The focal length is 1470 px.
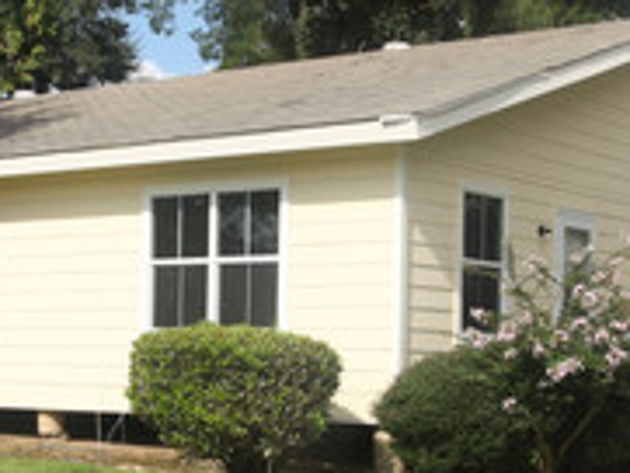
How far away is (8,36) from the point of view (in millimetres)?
39558

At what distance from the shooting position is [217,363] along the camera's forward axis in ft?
40.3

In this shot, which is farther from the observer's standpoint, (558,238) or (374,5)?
(374,5)

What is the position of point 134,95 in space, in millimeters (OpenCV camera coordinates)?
(-2340, -1813, 18809)

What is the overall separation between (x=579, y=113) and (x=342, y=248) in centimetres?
392

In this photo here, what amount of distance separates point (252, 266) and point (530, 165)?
10.5 ft

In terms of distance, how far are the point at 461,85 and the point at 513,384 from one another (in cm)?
319

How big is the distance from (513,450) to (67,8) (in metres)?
30.6

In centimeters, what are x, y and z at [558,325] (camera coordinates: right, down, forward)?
(197, 73, 1224)

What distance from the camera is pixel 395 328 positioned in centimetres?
1334

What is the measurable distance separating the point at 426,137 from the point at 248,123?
1.81m

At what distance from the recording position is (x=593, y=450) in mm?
13342

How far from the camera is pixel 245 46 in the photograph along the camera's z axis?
130ft

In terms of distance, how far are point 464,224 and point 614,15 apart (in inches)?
832

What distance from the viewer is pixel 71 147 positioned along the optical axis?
14850 mm

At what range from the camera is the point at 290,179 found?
45.9ft

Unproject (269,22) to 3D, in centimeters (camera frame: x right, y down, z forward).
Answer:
(-120, -548, 3784)

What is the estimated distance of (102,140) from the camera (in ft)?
49.0

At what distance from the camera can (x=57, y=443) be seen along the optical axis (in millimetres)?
15422

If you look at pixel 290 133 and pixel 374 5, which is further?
pixel 374 5

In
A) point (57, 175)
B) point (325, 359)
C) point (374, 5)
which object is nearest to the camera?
point (325, 359)

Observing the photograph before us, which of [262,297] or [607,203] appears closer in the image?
[262,297]

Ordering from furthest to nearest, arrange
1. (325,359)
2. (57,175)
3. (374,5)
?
(374,5)
(57,175)
(325,359)
